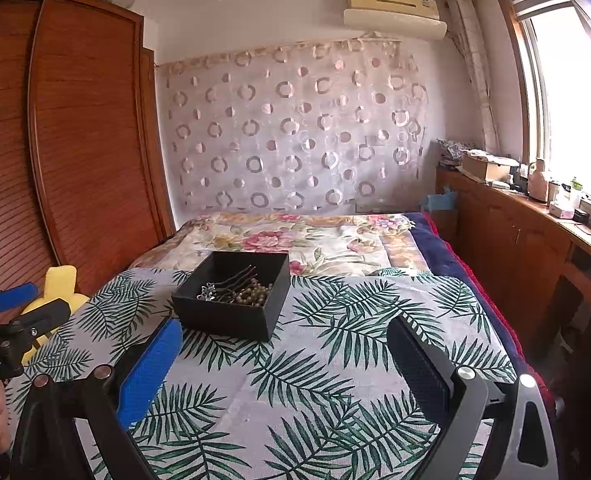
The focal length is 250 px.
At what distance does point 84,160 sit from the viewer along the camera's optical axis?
2.474 feet

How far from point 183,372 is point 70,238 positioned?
0.91 metres

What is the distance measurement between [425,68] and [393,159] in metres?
0.93

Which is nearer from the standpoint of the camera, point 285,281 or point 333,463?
point 333,463

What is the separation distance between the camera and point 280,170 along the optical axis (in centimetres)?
211.6

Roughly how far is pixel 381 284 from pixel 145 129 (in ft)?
4.68

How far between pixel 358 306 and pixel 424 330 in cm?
10.1

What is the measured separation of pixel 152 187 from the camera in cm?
127.6

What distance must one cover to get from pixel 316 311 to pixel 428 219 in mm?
1287

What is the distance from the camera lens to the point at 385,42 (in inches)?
60.99

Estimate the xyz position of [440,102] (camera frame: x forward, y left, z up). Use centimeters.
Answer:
(170.1, -127.7, 121.0)

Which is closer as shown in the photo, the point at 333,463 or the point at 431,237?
the point at 333,463

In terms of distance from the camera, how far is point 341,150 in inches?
78.93

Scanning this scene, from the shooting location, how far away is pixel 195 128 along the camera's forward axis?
78.61 inches

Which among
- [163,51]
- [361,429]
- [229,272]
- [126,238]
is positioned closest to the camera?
[361,429]

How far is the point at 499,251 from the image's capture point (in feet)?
3.76

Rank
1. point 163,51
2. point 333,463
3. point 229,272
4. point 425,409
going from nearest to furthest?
point 425,409 → point 333,463 → point 229,272 → point 163,51

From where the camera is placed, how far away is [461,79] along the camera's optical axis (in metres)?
1.57

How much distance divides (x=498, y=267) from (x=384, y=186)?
3.930 ft

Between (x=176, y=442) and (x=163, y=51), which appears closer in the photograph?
(x=176, y=442)

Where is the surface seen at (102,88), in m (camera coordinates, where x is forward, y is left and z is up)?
(0.767, 0.891, 0.729)

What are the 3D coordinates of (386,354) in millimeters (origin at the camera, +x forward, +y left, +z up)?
(255, -105, -129)

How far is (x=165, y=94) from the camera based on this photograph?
1.86 m
